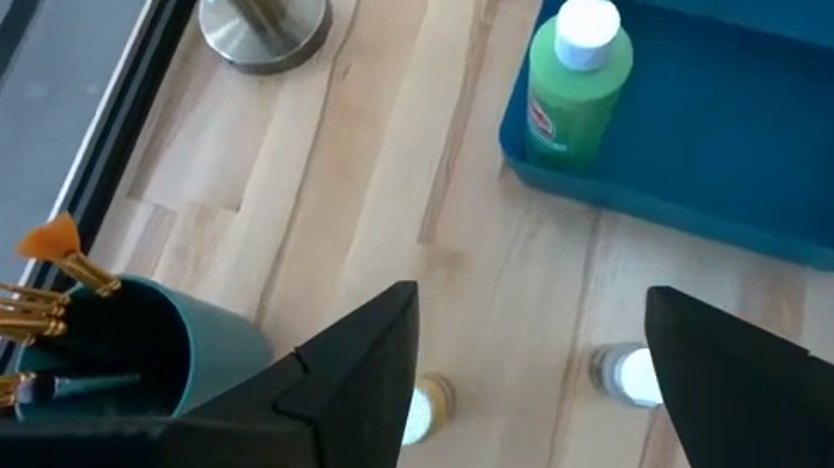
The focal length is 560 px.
### How far forward of the tool tip is the cup at (x=94, y=345), along the tool axis? Tell me briefly.
Around 14.4 cm forward.

### To aim the TCP right at the cup at (x=94, y=345), is that up or down in the image? Answer in a sentence.
The gripper should go down.

### Lateral offset direction of the cup at (x=94, y=345) relative to the TCP: left or right? Tell me briefly.
Should be left.

